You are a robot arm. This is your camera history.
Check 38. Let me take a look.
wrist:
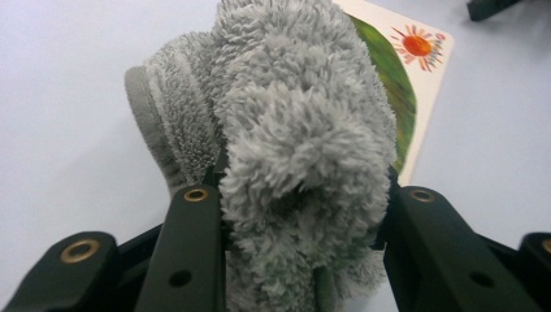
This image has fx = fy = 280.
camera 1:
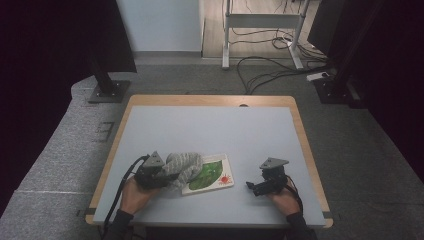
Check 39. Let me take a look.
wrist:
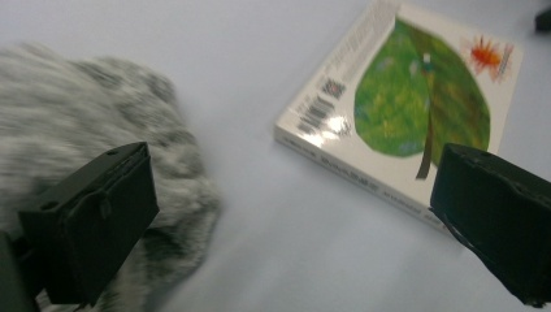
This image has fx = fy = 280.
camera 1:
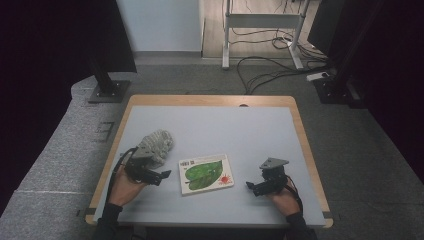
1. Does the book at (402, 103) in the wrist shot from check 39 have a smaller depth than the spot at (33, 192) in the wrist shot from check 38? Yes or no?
no
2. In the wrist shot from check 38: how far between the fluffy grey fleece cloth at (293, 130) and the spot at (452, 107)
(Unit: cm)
18.7 centimeters
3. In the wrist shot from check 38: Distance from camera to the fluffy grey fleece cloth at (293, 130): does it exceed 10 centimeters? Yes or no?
no
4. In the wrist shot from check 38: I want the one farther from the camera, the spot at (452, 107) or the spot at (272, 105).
the spot at (452, 107)
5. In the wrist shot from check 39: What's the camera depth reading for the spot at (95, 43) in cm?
23.6 centimeters
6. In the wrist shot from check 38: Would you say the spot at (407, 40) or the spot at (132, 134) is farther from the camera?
the spot at (407, 40)
